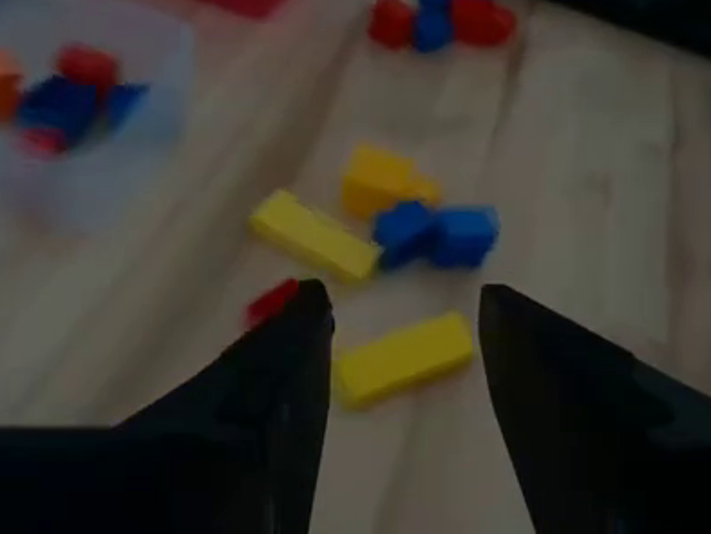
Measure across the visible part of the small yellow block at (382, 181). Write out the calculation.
Physical span ≈ 5.6 cm
Edges: (342, 181), (435, 181)
Span in pixels = 435 − 342 = 93 px
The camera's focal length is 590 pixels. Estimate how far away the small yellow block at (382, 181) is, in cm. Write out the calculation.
Distance = focal length × physical span ÷ span in pixels = 590 × 5.6 ÷ 93 = 35.5 cm
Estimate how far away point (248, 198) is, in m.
0.356
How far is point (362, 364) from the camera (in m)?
0.286
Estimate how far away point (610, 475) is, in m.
0.064
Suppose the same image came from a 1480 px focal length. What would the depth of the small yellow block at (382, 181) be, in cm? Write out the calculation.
Distance = focal length × physical span ÷ span in pixels = 1480 × 5.6 ÷ 93 = 89.1 cm
